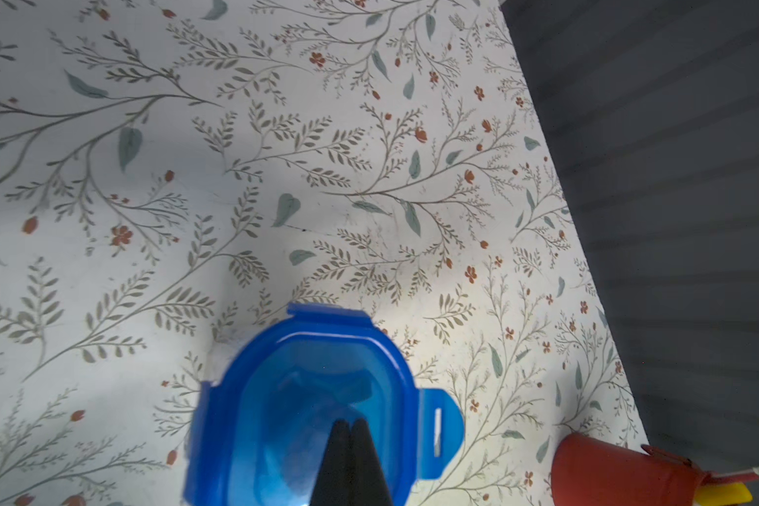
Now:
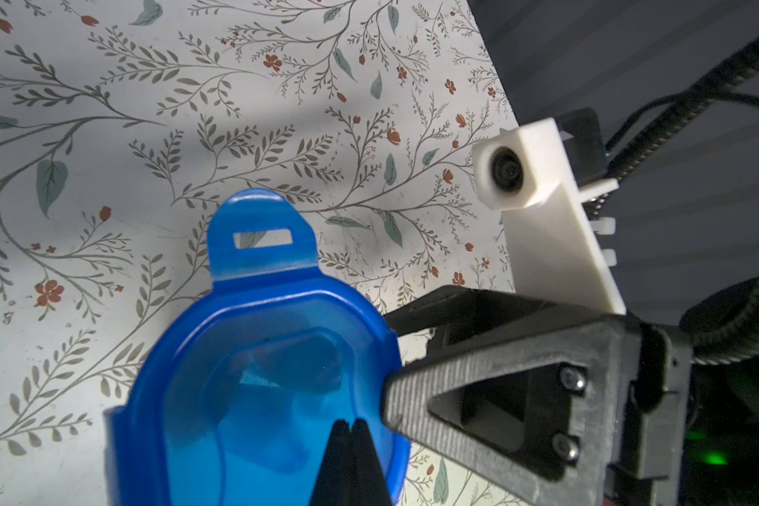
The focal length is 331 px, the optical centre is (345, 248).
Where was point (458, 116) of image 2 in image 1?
[484, 121]
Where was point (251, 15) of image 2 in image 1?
[301, 17]
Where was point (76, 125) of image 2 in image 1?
[152, 100]
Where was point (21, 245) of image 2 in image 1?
[103, 194]
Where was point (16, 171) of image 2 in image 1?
[104, 134]
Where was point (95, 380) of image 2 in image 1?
[151, 312]
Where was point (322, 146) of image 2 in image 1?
[355, 138]
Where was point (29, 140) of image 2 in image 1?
[115, 109]
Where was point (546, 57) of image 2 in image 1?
[577, 71]
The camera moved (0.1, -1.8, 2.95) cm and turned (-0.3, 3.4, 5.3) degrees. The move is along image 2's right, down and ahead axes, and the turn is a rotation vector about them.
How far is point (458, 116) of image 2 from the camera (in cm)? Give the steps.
In image 1: (484, 121)
Lens distortion: small, but non-square pixels can throw off triangulation
Depth ≈ 37.9 cm
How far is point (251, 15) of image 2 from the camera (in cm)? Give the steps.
In image 1: (301, 17)
Lens distortion: small, but non-square pixels can throw off triangulation
Depth ≈ 27.6 cm
